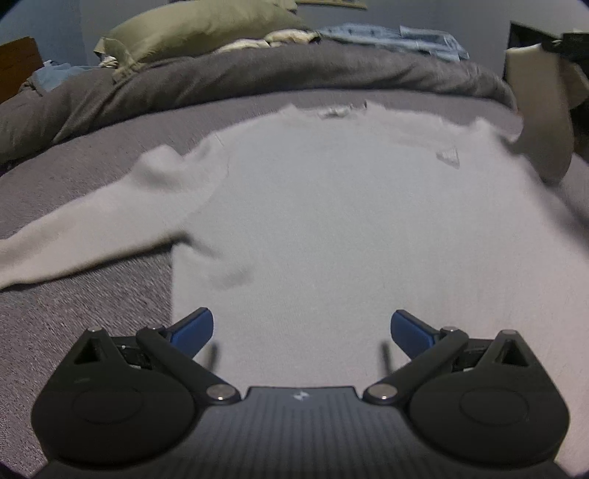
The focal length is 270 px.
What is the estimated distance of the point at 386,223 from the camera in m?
0.245

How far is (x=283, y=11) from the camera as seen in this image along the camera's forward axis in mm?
708

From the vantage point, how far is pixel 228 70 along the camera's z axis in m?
0.501

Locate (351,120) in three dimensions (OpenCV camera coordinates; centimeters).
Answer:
(8.2, -19.7, 39.9)

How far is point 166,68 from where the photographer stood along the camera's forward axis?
0.487m

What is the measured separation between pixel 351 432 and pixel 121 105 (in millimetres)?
710

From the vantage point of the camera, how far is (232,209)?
0.867 ft

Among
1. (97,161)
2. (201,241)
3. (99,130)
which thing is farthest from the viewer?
(99,130)

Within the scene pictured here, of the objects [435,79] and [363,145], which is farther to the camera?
[435,79]

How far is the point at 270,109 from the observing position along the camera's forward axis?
0.472m

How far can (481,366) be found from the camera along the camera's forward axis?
0.065 metres

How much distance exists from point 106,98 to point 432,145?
0.694 m

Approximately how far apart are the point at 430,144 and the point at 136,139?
0.502 m

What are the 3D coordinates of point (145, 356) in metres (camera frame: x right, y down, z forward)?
(-0.055, 0.040, 0.081)

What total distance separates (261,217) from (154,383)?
208 mm

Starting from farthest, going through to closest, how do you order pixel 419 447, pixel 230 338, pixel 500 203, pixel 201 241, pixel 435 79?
pixel 435 79
pixel 500 203
pixel 201 241
pixel 230 338
pixel 419 447

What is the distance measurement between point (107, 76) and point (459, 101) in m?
0.944

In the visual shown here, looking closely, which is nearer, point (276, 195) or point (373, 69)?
point (276, 195)

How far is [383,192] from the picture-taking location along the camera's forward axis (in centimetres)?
27.3

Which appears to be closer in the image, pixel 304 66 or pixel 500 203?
pixel 500 203

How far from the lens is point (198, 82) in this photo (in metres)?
0.500

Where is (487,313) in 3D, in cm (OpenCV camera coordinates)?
(15.3, 5.6, 18.1)

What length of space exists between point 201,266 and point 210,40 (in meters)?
0.719
